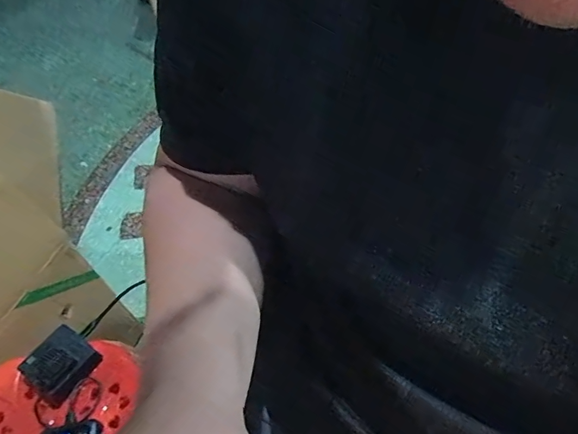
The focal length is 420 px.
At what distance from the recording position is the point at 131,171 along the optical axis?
56.53 inches

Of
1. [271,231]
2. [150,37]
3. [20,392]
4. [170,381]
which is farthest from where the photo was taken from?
[150,37]

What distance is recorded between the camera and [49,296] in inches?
29.36

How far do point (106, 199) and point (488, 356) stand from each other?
1318mm

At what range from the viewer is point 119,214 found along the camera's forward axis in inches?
52.92

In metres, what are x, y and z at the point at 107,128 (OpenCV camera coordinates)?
(-0.654, -0.320, 1.545)

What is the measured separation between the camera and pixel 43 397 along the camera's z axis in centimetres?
54.9

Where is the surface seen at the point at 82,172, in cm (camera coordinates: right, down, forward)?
(-68.9, -14.9, 143.2)

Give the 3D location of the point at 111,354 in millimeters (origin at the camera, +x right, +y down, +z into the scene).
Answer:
(-254, 197, 612)

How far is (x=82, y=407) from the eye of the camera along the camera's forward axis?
57.2cm

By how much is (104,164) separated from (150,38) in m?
0.94

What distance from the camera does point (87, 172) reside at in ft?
4.77

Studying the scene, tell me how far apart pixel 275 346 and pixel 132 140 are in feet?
4.55

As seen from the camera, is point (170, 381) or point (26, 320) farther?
point (26, 320)

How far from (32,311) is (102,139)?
37.51 inches

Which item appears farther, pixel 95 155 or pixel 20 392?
pixel 95 155

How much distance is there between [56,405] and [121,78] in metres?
1.45

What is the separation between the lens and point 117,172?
1.42m

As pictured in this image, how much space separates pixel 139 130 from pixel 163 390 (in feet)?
4.96

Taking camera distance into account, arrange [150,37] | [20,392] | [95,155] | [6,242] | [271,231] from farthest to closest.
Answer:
[150,37]
[95,155]
[6,242]
[20,392]
[271,231]

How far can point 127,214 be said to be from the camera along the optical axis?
1.36 meters

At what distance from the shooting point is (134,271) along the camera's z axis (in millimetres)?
1259

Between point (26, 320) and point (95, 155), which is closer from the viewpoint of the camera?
point (26, 320)
